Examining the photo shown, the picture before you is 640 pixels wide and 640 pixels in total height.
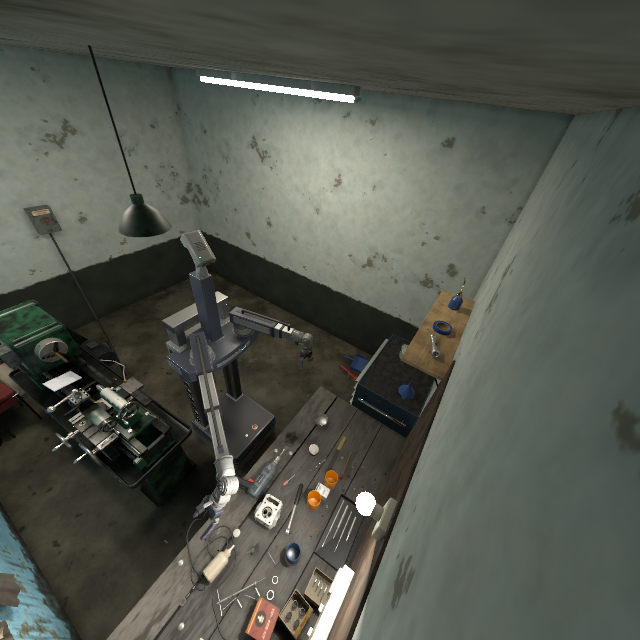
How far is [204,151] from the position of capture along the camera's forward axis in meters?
3.44

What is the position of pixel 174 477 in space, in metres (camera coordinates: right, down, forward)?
(-1.122, 1.215, 2.127)

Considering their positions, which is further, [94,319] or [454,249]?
[94,319]

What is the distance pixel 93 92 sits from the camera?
2.67m

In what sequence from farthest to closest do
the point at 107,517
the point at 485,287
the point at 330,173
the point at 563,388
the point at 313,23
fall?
the point at 330,173 → the point at 107,517 → the point at 485,287 → the point at 563,388 → the point at 313,23

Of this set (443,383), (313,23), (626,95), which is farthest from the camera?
(443,383)

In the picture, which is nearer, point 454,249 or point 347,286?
point 454,249

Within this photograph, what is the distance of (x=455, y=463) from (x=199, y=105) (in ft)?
13.45

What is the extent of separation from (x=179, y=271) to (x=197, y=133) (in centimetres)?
191.4

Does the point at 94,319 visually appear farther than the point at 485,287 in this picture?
Yes

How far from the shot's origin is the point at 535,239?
34.55 inches

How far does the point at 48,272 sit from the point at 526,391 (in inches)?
163.74

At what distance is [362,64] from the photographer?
406 mm

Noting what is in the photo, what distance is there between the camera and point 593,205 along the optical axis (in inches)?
18.99

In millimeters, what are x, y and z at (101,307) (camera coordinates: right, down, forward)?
(-2822, -161, 3562)

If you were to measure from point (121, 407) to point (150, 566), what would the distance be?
1187 millimetres

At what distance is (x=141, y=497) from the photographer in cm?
215.2

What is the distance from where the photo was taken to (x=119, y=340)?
335.4 centimetres

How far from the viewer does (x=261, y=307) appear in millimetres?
4115

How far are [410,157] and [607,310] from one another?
2388 millimetres

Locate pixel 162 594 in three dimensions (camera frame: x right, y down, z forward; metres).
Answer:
(-0.693, 1.209, 1.214)

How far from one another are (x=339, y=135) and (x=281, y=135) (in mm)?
670

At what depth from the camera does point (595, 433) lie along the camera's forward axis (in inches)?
8.29
